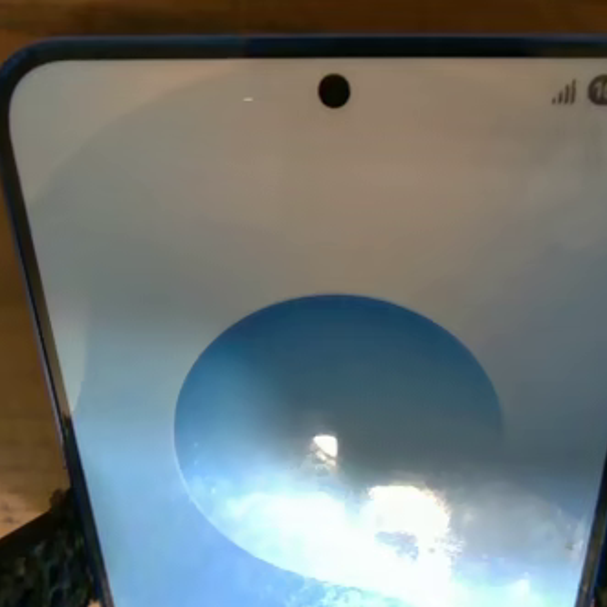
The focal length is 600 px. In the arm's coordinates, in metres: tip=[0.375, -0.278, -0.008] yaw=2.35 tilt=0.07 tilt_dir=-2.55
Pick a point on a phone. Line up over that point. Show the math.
Phone: pixel (342, 220)
Where the gripper would land: (342, 542)
Gap right in the picture ≈ 0.000 m
Gap up in the picture ≈ 0.054 m
Picture right, in the arm's axes = (cos(yaw), sin(yaw)) = (cos(2.35), sin(2.35)) = (-0.703, 0.711)
Picture up, in the arm's axes = (-sin(yaw), cos(yaw)) = (-0.711, -0.703)
Move = gap right × picture right + gap up × picture up = 0.000 × (-0.703, 0.711) + 0.054 × (-0.711, -0.703) = (-0.038, -0.038) m
New position = tip + move = (0.375, -0.278) + (-0.038, -0.038) = (0.337, -0.316) m
Distance to move = √((-0.038)² + (-0.038)²) = 0.054 m
Lined up to begin with (within 0.02 m)? 0.054 ≥ 0.02, so no
